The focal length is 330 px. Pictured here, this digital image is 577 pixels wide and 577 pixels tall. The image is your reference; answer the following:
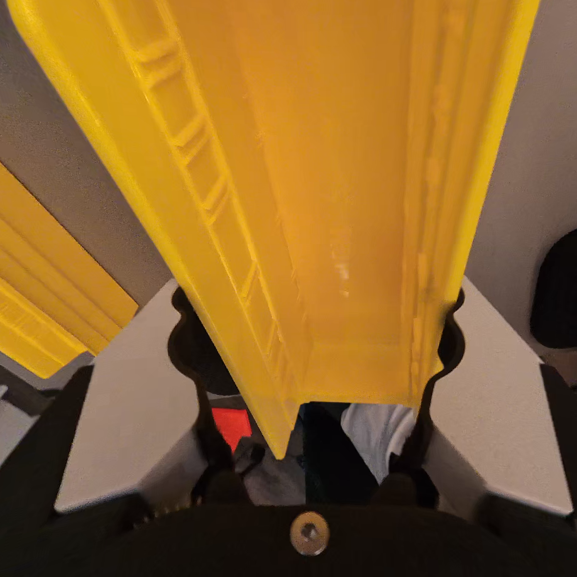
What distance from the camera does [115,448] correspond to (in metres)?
0.069

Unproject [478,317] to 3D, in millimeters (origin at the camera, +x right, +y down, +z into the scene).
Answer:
(58, 9, 96)

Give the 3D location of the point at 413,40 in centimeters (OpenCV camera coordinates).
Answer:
(5.4, -10.5, 14.2)

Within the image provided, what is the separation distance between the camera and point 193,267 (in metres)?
0.124

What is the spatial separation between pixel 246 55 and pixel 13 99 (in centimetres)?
28.0

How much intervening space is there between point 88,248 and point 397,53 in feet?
1.318

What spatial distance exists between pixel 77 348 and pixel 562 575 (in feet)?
1.767

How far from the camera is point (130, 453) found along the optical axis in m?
0.068

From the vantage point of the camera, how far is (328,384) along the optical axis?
27.5cm

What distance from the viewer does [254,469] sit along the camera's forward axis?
239.6 cm

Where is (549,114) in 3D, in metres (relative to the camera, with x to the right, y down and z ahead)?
(0.217, -0.144, 0.261)

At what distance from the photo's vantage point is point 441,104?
0.102 m

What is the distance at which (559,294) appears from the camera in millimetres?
351

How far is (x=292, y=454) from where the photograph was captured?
2.413m

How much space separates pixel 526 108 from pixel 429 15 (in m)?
0.218

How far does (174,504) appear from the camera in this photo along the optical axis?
6.9 cm

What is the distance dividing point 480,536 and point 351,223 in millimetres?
187

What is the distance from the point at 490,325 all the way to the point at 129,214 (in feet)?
1.261
